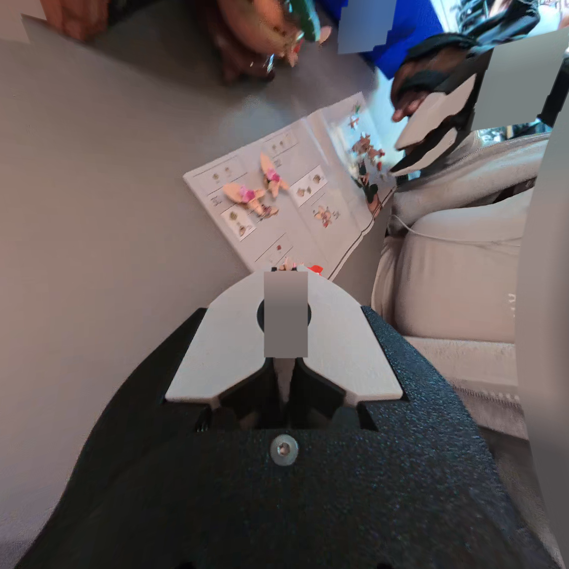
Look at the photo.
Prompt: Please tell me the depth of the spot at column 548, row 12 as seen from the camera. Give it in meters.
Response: Estimated at 2.442 m.

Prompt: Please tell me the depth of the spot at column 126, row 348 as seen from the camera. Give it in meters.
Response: Estimated at 0.153 m.

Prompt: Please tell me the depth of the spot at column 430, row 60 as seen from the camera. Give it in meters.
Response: Estimated at 0.259 m.

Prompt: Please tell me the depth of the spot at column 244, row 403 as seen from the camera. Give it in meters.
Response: Estimated at 0.070 m.

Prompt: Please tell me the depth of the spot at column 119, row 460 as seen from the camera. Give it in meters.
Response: Estimated at 0.052 m.

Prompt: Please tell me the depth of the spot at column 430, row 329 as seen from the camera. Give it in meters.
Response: Estimated at 0.317 m.

